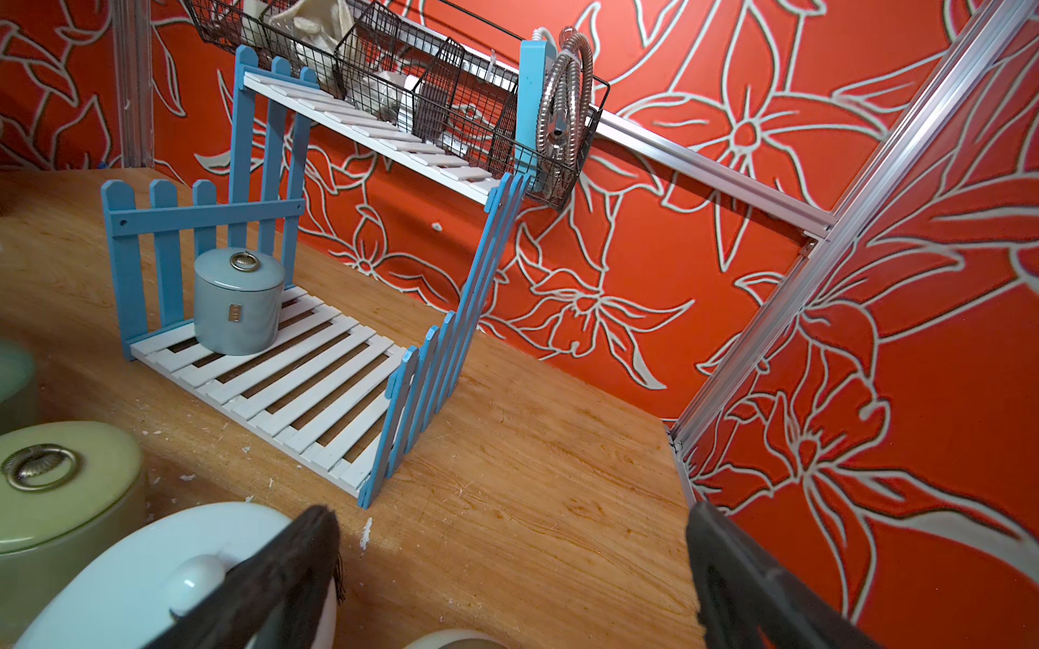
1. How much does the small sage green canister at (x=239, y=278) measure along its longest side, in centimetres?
11.0 cm
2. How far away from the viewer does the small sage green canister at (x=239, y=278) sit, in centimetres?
37.3 cm
